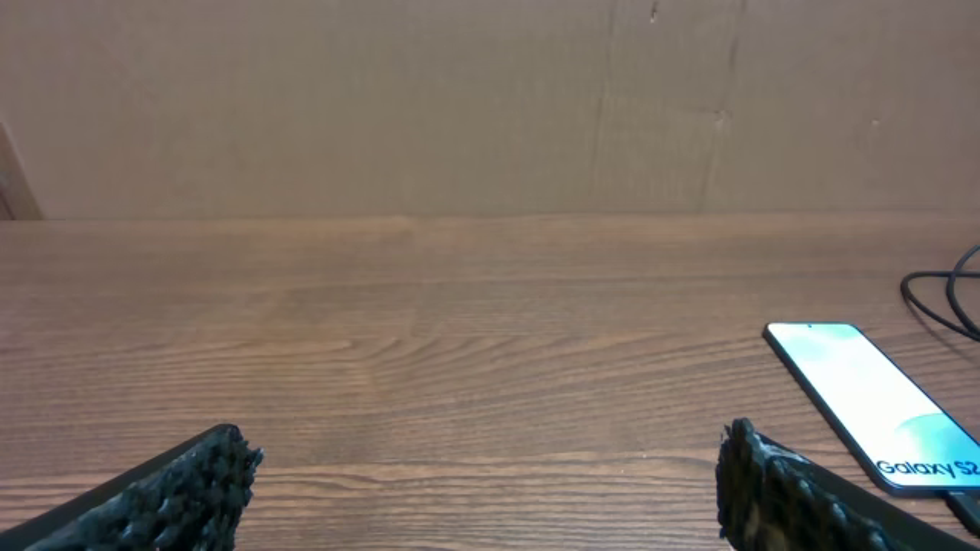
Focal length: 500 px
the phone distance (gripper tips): 33.5 cm
